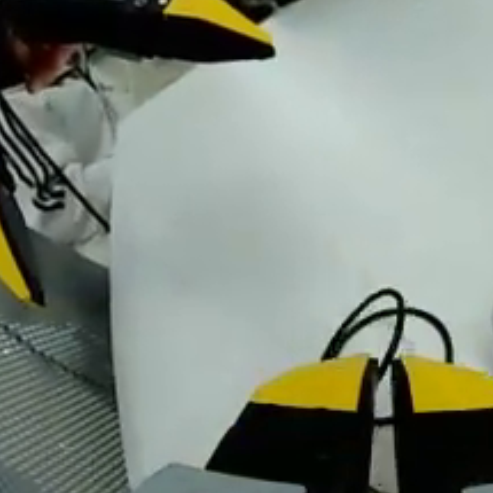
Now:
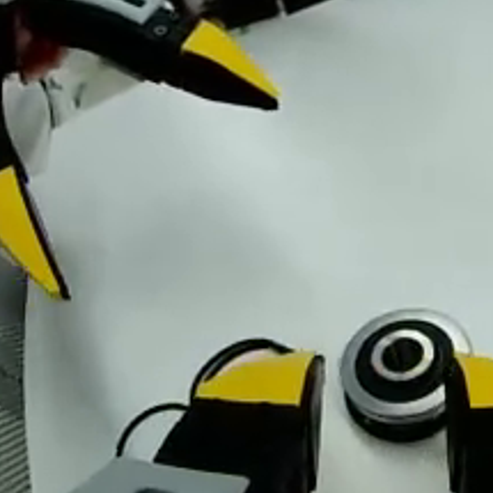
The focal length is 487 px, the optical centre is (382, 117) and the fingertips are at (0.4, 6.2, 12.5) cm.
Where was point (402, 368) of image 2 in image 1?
out of view
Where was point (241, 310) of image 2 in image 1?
[350, 279]
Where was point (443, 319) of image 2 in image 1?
out of view
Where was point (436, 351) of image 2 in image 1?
out of view
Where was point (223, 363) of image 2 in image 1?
[346, 336]
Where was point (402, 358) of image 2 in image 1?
out of view
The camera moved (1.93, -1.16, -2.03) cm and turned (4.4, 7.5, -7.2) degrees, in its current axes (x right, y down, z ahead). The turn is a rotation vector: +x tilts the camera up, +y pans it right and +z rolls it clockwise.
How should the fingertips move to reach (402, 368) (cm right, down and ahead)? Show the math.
Same point in image 1: out of view, so can't triangulate
Depth ≈ 13.4 cm
Right of the camera ≈ 0.6 cm
Down from the camera ≈ 7.6 cm
Offset = (right, down, depth) - fingertips = (0.6, 7.6, 13.4) - (0.4, 6.2, 12.5) = (0.2, 1.4, 0.9) cm
Between the fingers? maybe
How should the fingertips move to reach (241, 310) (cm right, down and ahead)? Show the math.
Same point in image 1: (350, 279)
Lens distortion: too large to triangulate
Depth ≈ 19.2 cm
Right of the camera ≈ -6.1 cm
Down from the camera ≈ 8.3 cm
Offset = (right, down, depth) - fingertips = (-6.1, 8.3, 19.2) - (0.4, 6.2, 12.5) = (-6.5, 2.1, 6.7) cm
Between the fingers? no
